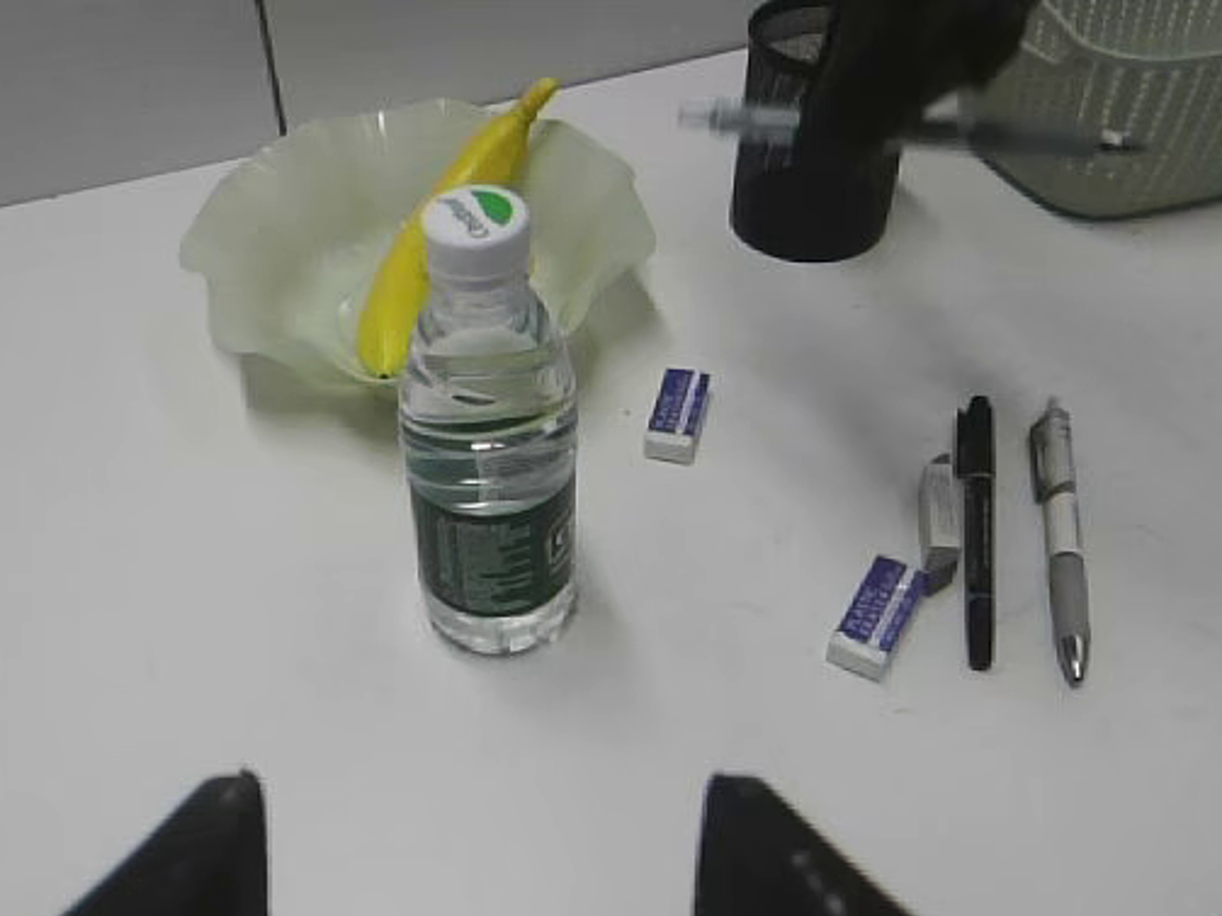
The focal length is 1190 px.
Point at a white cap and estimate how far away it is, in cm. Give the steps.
Pixel: (477, 224)
Edge pixels: (426, 234), (528, 234)
Size in pixels = 528 - 426 = 102 px
Real size: about 2.8 cm
Depth = focal length * real size / size in pixels = 1190 * 2.8 / 102 = 32.7 cm
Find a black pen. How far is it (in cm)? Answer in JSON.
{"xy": [972, 431], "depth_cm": 49.2}
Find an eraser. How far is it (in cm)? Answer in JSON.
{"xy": [892, 589], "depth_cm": 43.9}
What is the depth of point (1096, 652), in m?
0.428
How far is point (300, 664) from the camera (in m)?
0.448
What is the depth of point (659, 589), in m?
0.460
